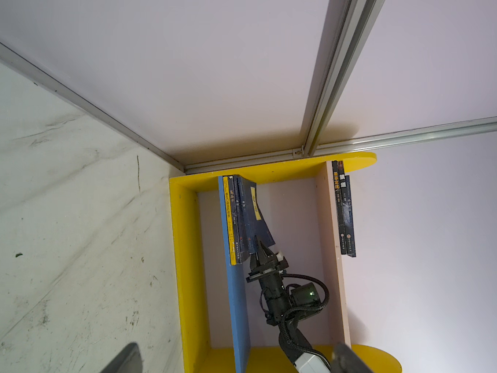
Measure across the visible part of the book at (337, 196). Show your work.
Real size ~ 20.8 cm
Opposite edges: (334, 161), (344, 254)
Apparent size = sqrt((344 - 334)**2 + (254 - 161)**2) = 94 px
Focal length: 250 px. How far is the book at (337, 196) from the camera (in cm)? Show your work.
Depth = focal length * real size / apparent size = 250 * 20.8 / 94 = 55.3 cm
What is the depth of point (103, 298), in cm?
37.6
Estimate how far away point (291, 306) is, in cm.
61.5
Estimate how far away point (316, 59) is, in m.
0.36
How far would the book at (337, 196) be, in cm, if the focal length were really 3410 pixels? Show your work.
Depth = focal length * real size / apparent size = 3410 * 20.8 / 94 = 754.6 cm
